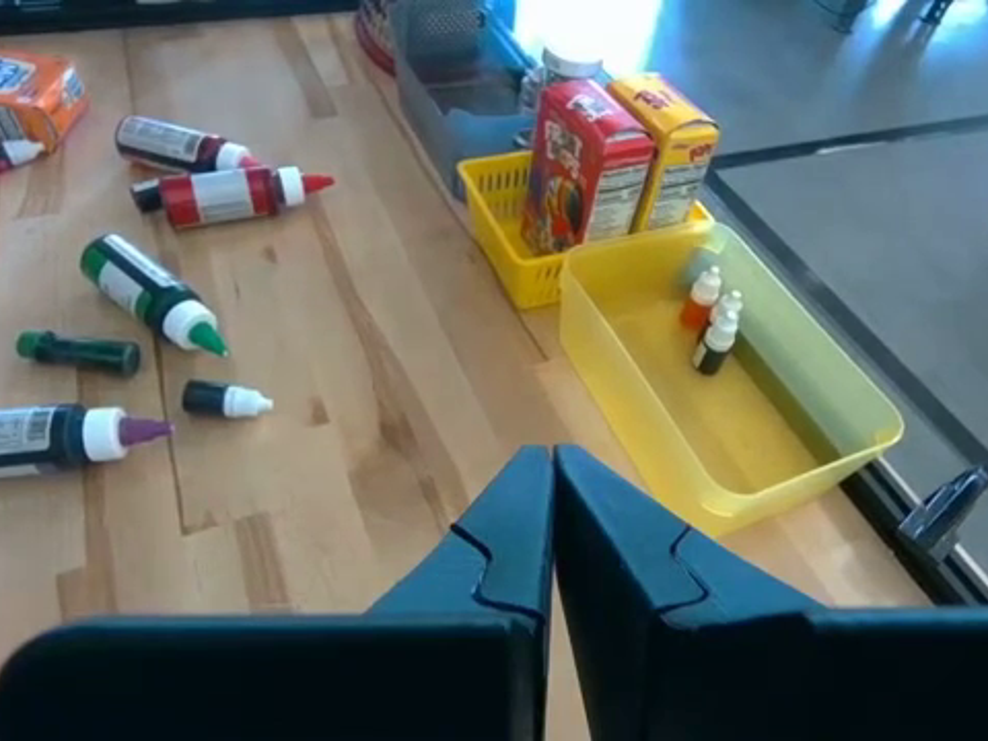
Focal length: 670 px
Does a 7 centimetres opening suffice to grasp the green-capped bottle near (x=122, y=270) across its width? (Y/N) -> Y
Camera distance of the green-capped bottle near (x=122, y=270)? [centimetres] No need to be exact. Write numbers in words. -> forty centimetres
How much distance separates the camera from the yellow plastic tray near (x=744, y=439)? [centimetres] No need to be exact. Write numbers in words. -> forty-one centimetres
Q: distance between the yellow plastic tray near (x=744, y=439) and the yellow basket near (x=492, y=175)? [centimetres] No need to be exact. Write numbers in words. -> twenty-five centimetres
